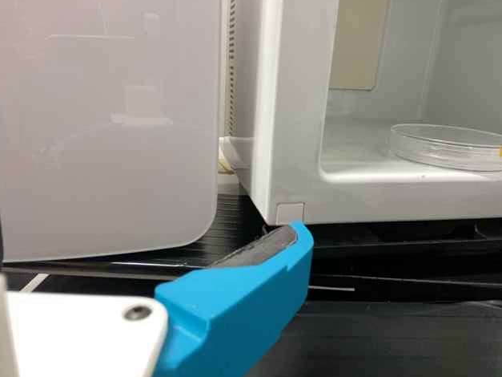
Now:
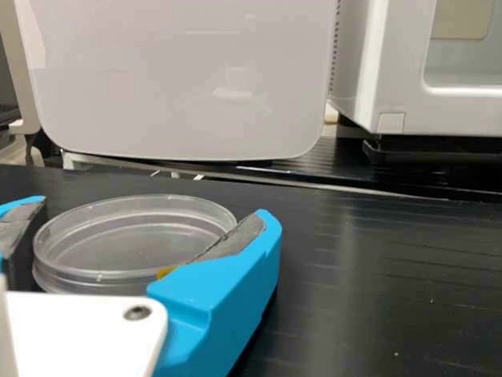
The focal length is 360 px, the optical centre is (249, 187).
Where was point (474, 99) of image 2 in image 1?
[373, 185]
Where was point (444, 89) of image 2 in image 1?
[343, 176]
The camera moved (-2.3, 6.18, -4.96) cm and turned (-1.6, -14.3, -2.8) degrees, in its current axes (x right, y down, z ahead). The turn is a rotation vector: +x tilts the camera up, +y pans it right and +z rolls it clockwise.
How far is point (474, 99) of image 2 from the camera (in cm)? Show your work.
Match in image 1: (373, 185)
Lens distortion: small
With the camera's turn undone = (373, 185) rotated by (1.6, 14.3, 2.8) degrees = (486, 183)
Parallax in y = 183 - 99 = 84 px
Pixels from centre = 183 - 187 = -4 px
Depth = (focal length × move down - pixels from centre × move ahead) / parallax = (360 × 6.18 - (-4) × (-4.96)) / 84 = (2224.8 - 19.84) / 84 = 2204.96 / 84 = 26.2 cm
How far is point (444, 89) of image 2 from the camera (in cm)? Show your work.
Match in image 1: (343, 176)
Lens distortion: small
With the camera's turn undone = (343, 176) rotated by (1.6, 14.3, 2.8) degrees = (449, 172)
Parallax in y = 172 - 89 = 83 px
Pixels from centre = 172 - 187 = -15 px
Depth = (focal length × move down - pixels from centre × move ahead) / parallax = (360 × 6.18 - (-15) × (-4.96)) / 83 = (2224.8 - 74.4) / 83 = 2150.4 / 83 = 25.9 cm
